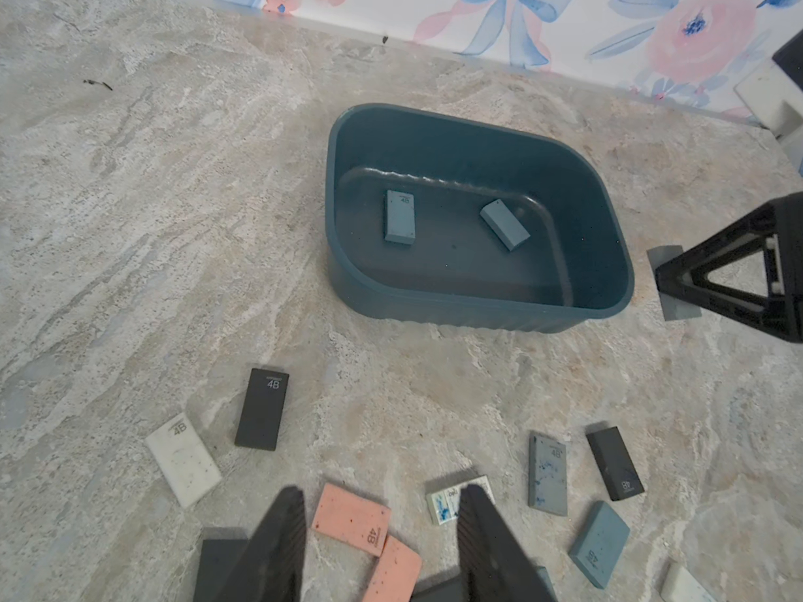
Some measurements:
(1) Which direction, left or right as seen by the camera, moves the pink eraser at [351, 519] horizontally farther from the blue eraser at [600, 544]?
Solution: Left
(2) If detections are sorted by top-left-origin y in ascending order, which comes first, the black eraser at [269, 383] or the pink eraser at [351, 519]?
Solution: The black eraser
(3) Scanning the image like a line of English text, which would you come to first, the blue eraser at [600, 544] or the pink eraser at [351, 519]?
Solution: The pink eraser
